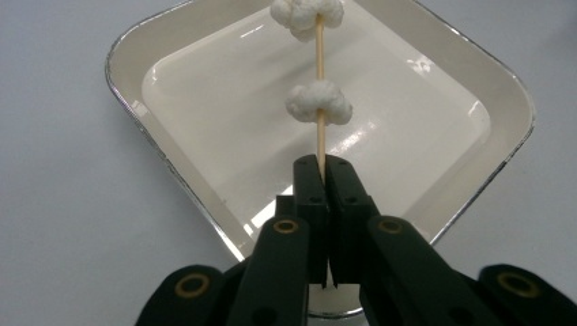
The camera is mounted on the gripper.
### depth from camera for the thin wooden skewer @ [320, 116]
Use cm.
9.3 centimetres

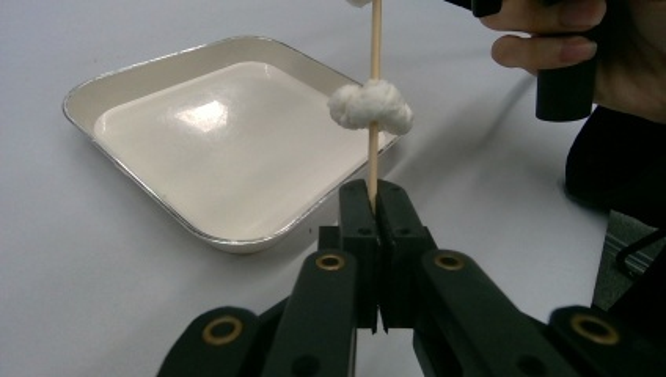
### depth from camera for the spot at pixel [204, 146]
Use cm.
19.3 centimetres

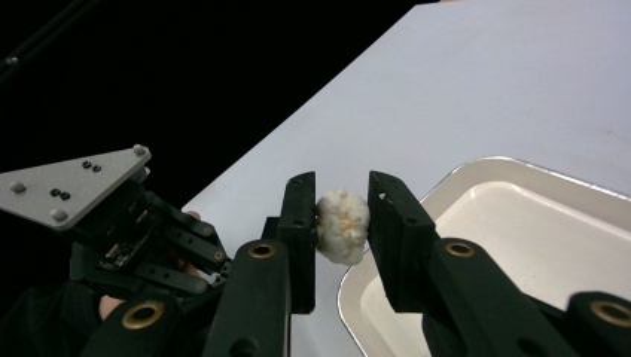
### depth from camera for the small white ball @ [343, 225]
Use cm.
8.8 centimetres

